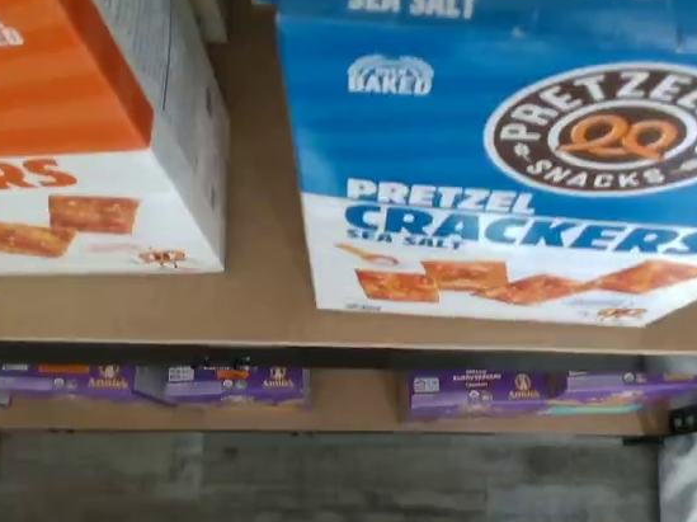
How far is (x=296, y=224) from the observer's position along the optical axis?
34.4 cm

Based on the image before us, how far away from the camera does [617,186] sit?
186mm

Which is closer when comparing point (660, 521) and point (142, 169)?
point (142, 169)

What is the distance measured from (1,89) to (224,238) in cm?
16.5

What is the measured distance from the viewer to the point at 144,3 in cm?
20.4

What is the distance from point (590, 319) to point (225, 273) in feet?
0.519

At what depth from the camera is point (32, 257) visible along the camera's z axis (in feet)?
0.997

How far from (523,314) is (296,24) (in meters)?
0.209

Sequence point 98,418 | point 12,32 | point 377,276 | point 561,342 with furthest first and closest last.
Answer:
point 98,418, point 561,342, point 377,276, point 12,32

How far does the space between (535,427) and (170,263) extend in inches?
29.33

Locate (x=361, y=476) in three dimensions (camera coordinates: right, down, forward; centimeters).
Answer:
(1.7, 28.5, 101.3)

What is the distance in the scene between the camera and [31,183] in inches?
9.00

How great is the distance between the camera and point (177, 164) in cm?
24.3

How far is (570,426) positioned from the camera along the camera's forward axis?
37.80 inches

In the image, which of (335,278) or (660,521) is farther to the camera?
(660,521)

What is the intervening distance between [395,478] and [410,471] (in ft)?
0.071

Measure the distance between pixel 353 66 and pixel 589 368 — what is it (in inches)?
10.18

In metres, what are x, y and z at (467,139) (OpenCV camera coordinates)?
(0.026, -0.027, 0.169)

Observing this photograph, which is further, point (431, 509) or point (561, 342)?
point (431, 509)

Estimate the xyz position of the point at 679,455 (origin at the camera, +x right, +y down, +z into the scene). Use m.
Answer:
(0.414, 0.242, 0.954)

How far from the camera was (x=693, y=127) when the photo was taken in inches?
6.18

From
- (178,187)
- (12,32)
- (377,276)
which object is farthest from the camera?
(377,276)

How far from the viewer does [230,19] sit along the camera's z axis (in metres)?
0.368
